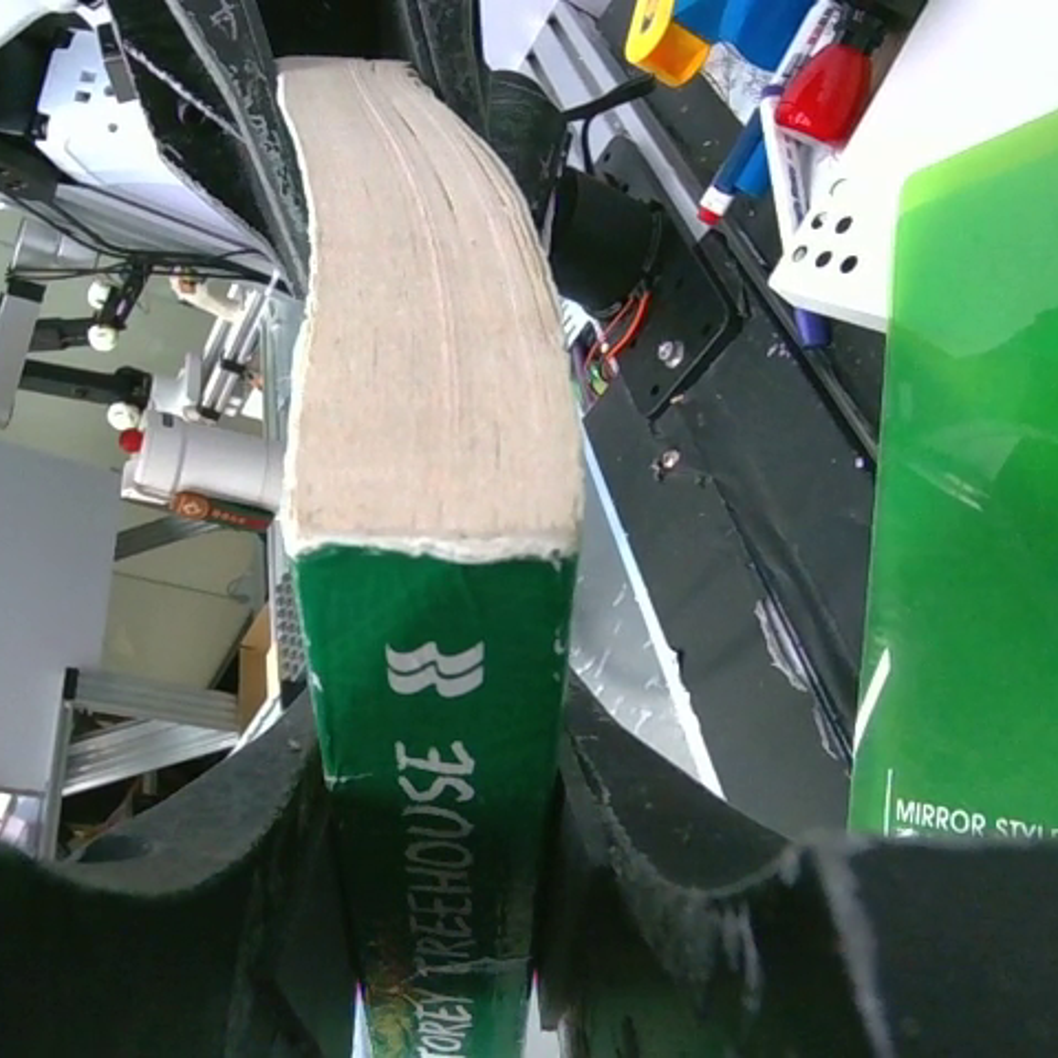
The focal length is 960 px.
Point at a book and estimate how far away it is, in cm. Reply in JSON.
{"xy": [435, 430], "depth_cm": 7.4}
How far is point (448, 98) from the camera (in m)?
0.16
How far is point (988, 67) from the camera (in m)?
0.35
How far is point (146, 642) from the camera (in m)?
2.84
